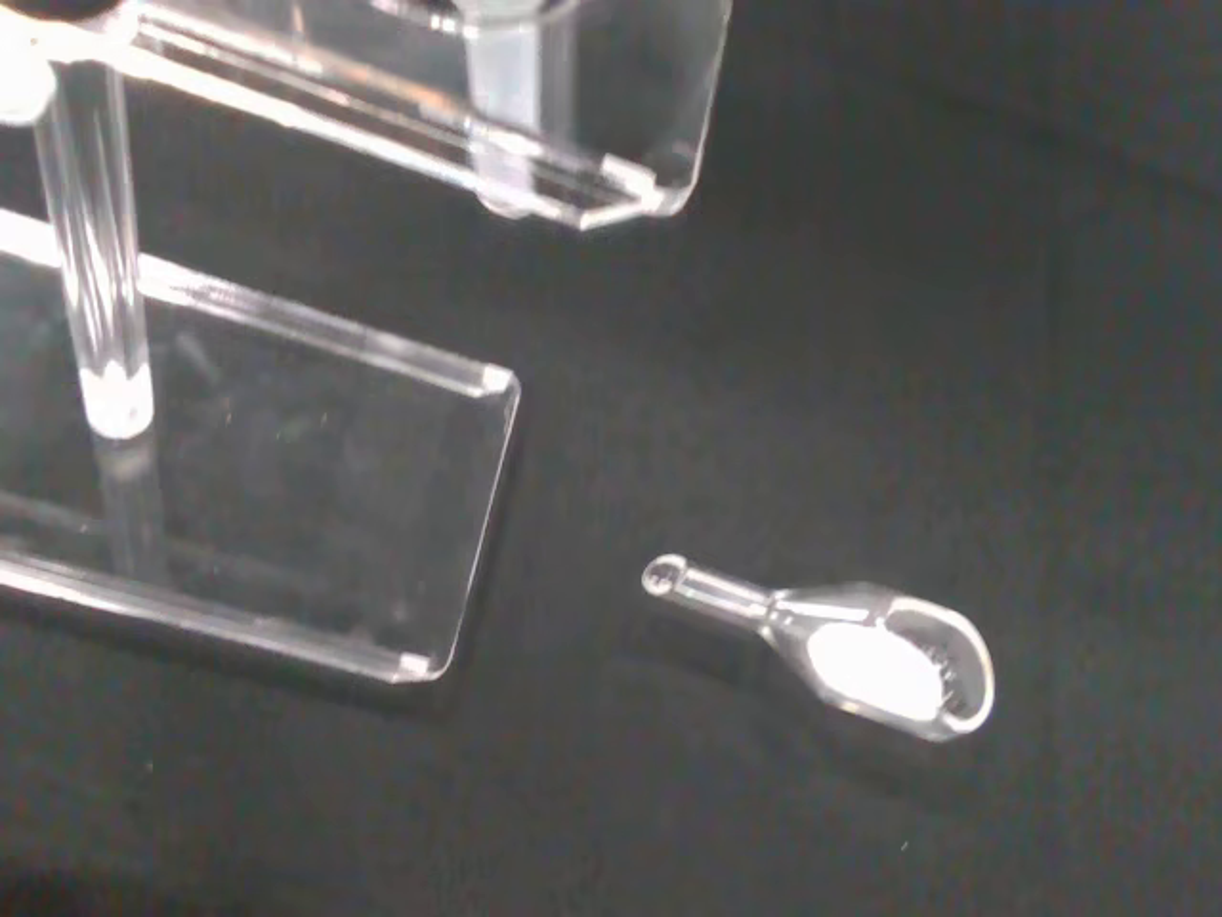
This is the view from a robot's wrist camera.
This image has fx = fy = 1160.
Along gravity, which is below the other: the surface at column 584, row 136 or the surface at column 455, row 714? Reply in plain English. The surface at column 455, row 714 is lower.
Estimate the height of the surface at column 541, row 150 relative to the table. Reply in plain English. Its height is 7.2 in.
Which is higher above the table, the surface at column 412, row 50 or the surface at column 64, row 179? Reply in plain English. It's the surface at column 412, row 50.
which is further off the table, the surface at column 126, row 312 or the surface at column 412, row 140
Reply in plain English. It's the surface at column 412, row 140.
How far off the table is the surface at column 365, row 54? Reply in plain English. Its height is 7.2 in.
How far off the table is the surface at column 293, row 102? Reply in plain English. Its height is 7.0 in.
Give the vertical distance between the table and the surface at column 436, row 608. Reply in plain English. Its height is 0.0 in.
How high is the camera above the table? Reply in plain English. It's 11.8 in up.
